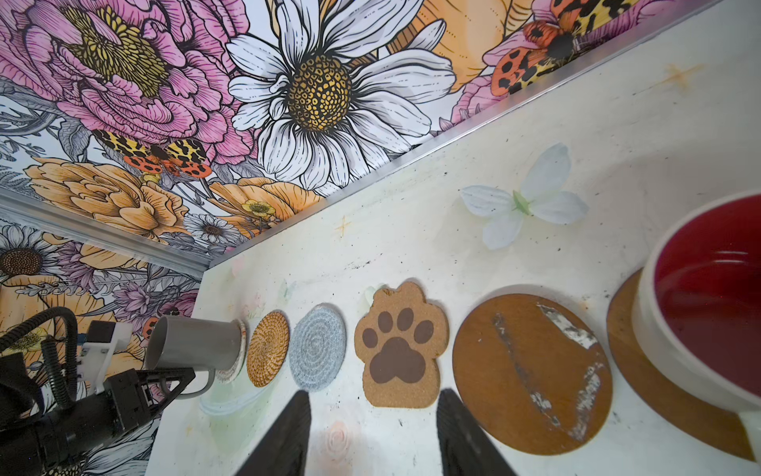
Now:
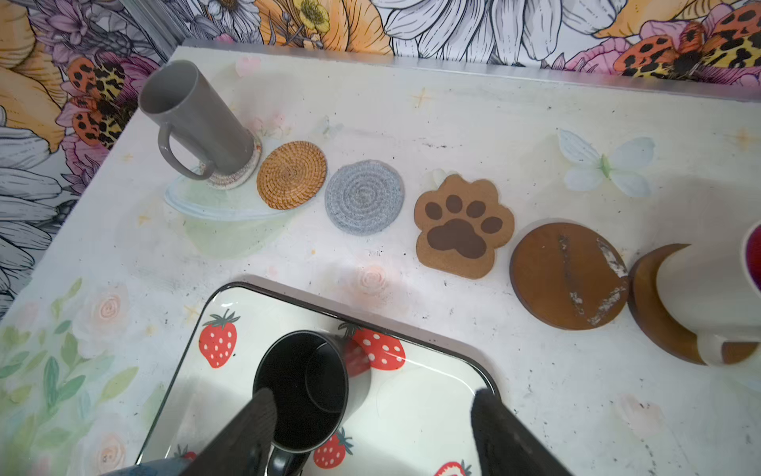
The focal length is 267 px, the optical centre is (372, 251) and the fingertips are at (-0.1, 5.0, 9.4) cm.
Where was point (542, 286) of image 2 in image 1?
[495, 397]
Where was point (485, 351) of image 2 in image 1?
out of view
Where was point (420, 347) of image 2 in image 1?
out of view
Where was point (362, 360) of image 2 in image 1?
out of view
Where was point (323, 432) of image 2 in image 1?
out of view
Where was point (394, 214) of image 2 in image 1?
[340, 355]
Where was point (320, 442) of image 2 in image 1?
out of view
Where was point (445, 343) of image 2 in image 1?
out of view
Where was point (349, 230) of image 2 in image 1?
[309, 389]
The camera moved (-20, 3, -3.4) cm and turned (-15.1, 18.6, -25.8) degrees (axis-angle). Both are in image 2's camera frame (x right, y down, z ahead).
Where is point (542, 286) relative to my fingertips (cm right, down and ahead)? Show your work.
Match in image 1: (495, 397)
Lens distortion: small
Corrected for the turn = (495, 397) rotated by (15.1, -18.6, 25.8) degrees = (347, 326)
Shift in x = 347 − 542 = -195 px
Pixels from centre = 347 − 372 = -25 px
Depth = (focal length × move right − pixels from centre × move ahead) / shift = (267 × (-20) − (-25) × (-3.4)) / (-195) = (-5340 − 85) / (-195) = -5425 / (-195) = 27.8 cm
Right of the camera ≈ 17.7 cm
Down from the camera ≈ 3.4 cm
Offset = (right, down, depth) − fingertips = (17.7, 3.4, 27.8) − (-0.1, 5.0, 9.4) = (17.8, -1.6, 18.4) cm
Would the fingertips close on that exact spot? no
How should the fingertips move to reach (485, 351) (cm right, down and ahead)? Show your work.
Match in image 1: out of view, so can't triangulate
Depth by eye ≈ 28.5 cm
Right of the camera ≈ 12.0 cm
Down from the camera ≈ 9.9 cm
Offset = (right, down, depth) − fingertips = (12.0, 9.9, 28.5) − (-0.1, 5.0, 9.4) = (12.1, 4.9, 19.1) cm
Would the fingertips close on that exact spot? no
